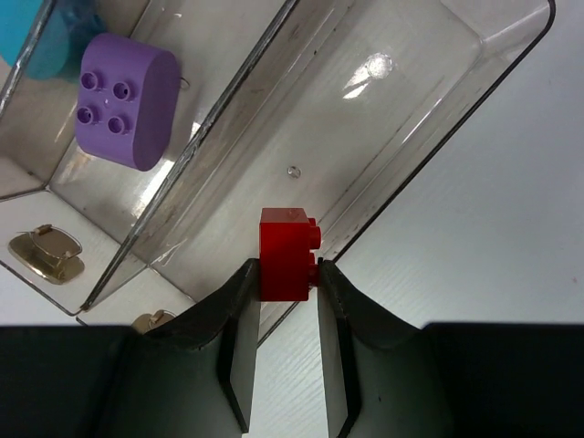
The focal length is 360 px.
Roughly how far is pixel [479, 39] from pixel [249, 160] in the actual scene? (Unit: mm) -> approximately 133 millimetres
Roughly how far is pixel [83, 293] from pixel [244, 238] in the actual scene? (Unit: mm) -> approximately 90 millimetres
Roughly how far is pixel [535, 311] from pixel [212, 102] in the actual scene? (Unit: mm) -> approximately 222 millimetres
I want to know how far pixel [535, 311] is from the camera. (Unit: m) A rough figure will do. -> approximately 0.21 metres
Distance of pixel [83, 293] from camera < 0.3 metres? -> yes
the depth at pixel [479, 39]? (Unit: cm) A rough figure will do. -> approximately 18 centimetres
